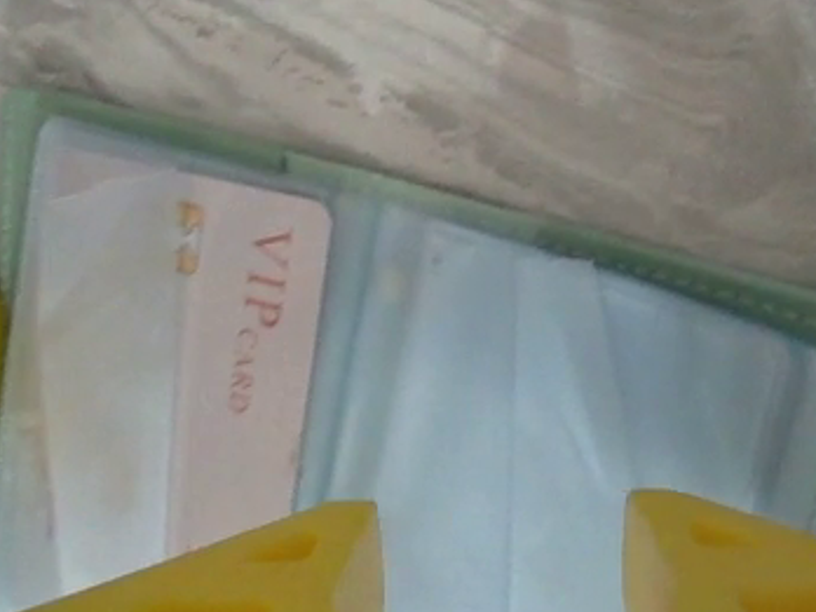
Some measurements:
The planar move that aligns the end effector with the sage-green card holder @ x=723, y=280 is 3.2 centimetres to the right and 0.4 centimetres up.
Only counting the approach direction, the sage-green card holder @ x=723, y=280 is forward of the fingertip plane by 4.5 centimetres.
